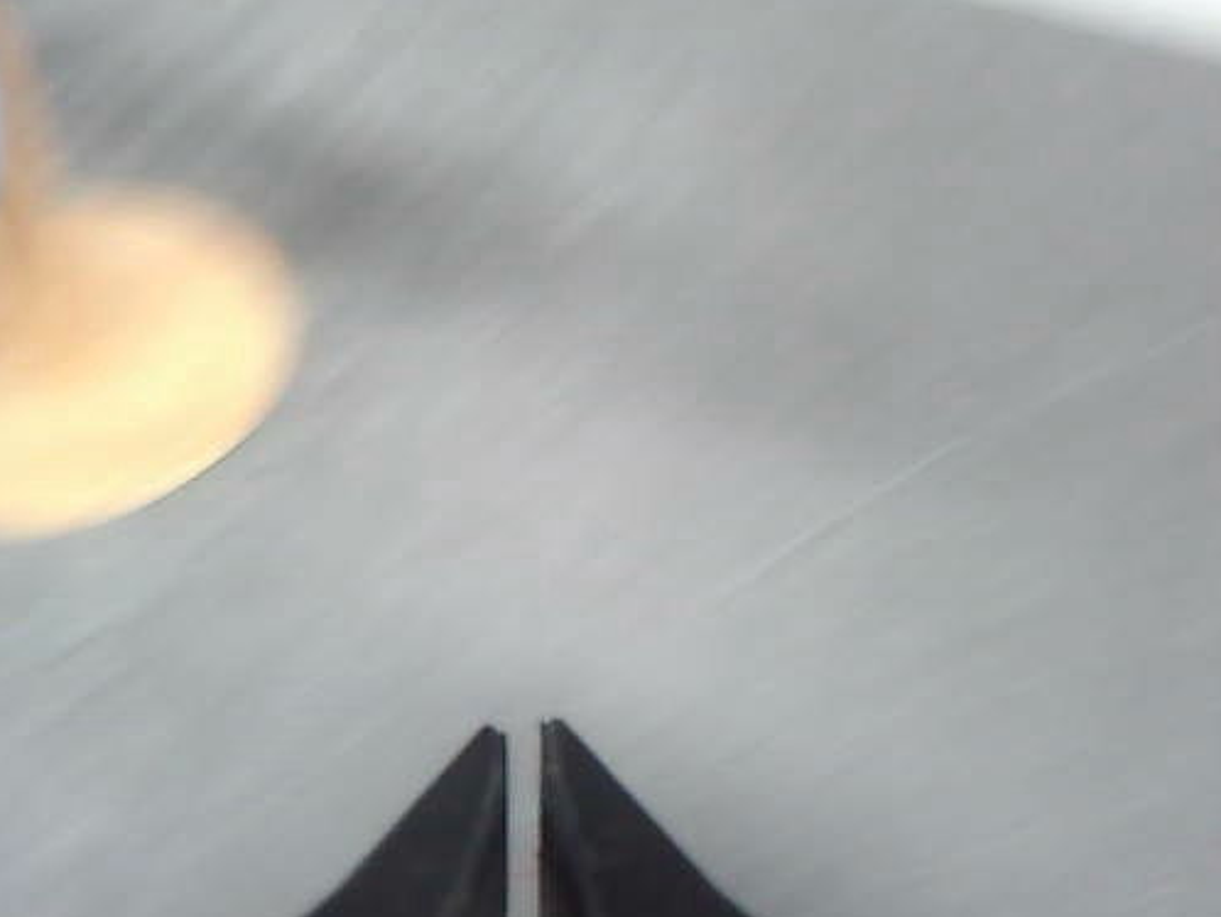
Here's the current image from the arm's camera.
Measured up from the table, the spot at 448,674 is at 0.0 inches.
